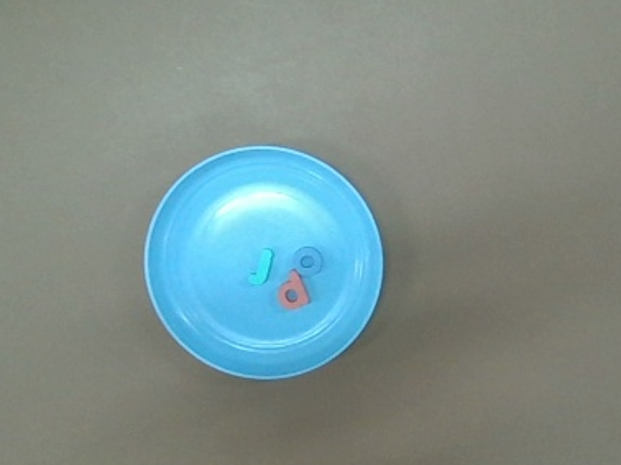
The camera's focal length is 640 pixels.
In camera coordinates, the point at (615, 13) has a depth of 53.4 centimetres.
The point at (293, 252) appears at a camera distance of 55.2 centimetres.
From the lens, the point at (593, 304) is about 56.1 centimetres away.
The distance between the lens and the point at (590, 220) is 55.3 centimetres.
Along the camera's viewing axis, the point at (562, 150) is 54.6 centimetres out.
The distance between the camera and the point at (41, 355) comes out to 56.5 centimetres.
From the viewpoint of this photo, the point at (275, 436) is 57.4 centimetres away.
